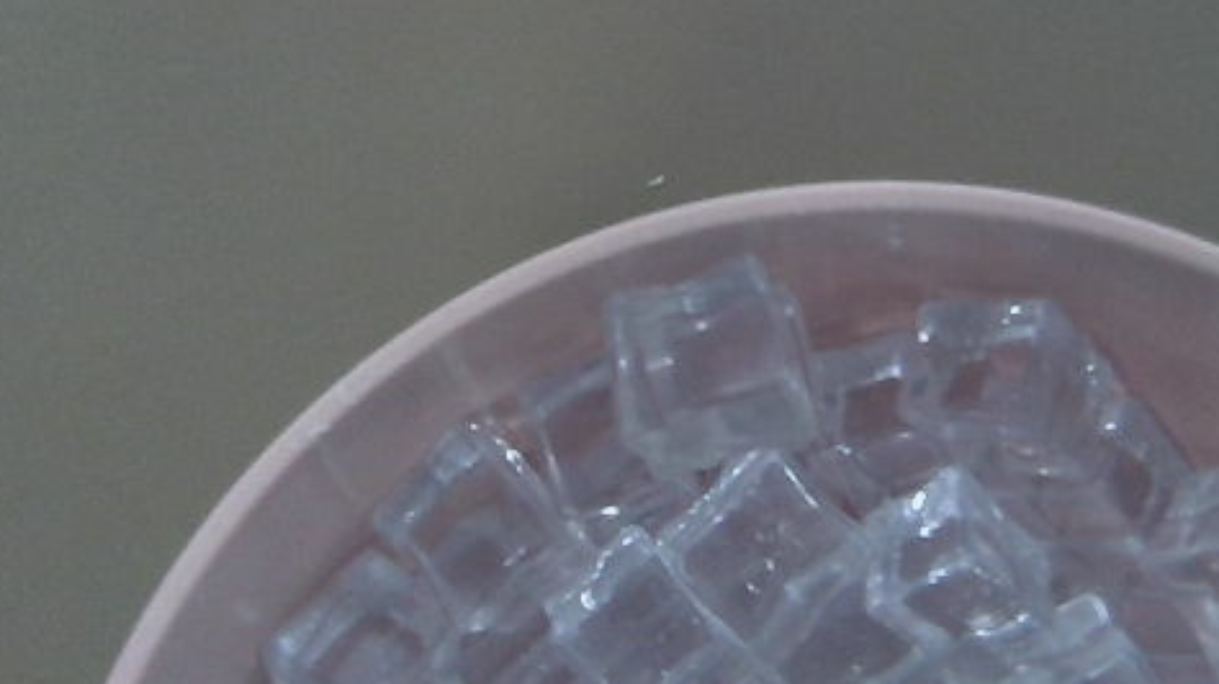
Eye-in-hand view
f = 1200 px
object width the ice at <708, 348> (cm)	3
